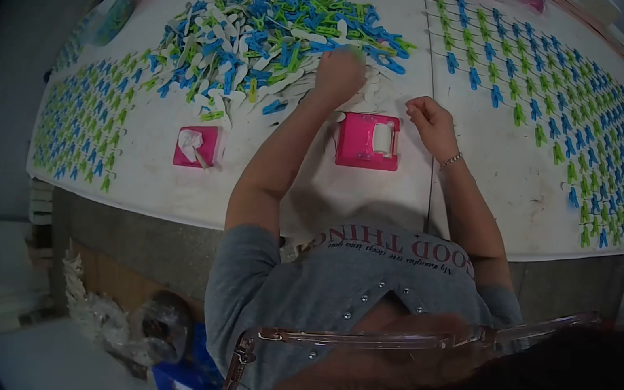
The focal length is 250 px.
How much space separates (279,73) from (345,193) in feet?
0.942

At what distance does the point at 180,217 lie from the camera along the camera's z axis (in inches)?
20.46

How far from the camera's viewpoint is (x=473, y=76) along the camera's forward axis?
0.398 m

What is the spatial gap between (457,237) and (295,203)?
0.303 meters

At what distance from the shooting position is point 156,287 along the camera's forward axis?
1.378 meters

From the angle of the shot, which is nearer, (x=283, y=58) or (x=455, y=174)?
(x=455, y=174)

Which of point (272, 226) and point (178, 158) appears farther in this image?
point (178, 158)

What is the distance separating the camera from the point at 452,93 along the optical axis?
16.60 inches

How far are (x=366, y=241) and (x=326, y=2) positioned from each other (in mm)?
574

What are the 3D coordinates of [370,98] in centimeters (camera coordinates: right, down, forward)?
(11.5, -19.4, 46.5)

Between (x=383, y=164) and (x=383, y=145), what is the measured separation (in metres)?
0.034

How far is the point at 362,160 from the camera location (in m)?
0.427

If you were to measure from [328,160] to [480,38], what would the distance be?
49.3cm

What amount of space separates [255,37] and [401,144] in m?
0.382

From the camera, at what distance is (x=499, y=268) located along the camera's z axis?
0.980 feet

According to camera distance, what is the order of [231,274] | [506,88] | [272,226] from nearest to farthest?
[231,274], [272,226], [506,88]

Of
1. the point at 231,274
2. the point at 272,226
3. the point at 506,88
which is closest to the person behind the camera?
the point at 231,274

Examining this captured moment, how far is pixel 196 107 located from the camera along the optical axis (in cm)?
51.5

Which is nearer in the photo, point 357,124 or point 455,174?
point 455,174

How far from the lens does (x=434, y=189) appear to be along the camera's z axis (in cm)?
42.9

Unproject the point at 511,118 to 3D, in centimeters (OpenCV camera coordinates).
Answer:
(42.9, -16.6, 39.3)

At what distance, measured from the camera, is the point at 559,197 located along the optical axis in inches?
13.90

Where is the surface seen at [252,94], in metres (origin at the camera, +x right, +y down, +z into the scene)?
(-0.127, -0.209, 0.479)
